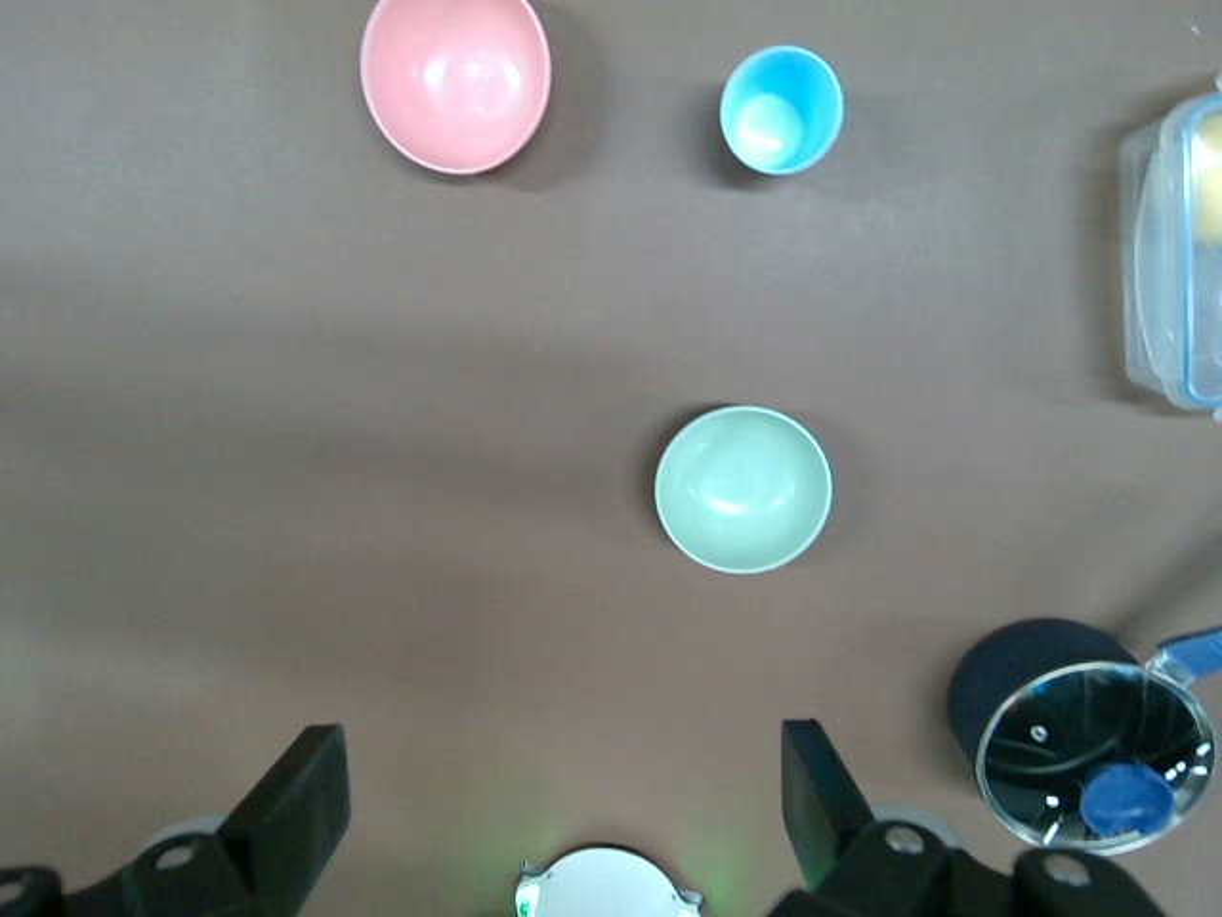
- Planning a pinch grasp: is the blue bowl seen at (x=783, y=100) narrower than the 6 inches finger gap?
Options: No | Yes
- Yes
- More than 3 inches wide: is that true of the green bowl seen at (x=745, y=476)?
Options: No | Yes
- Yes
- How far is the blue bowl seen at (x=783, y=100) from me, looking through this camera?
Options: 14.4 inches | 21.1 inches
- 21.1 inches
